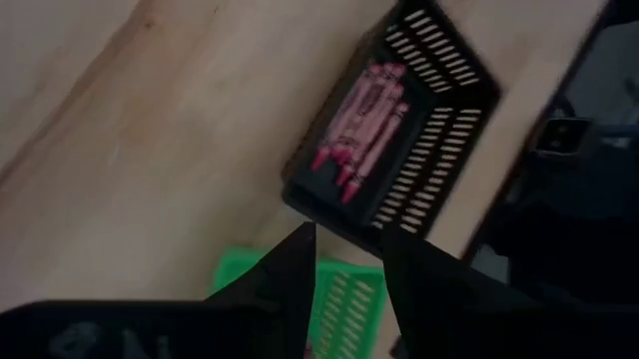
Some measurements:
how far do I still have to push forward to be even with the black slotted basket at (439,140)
about 154 mm

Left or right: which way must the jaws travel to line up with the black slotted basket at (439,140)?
right

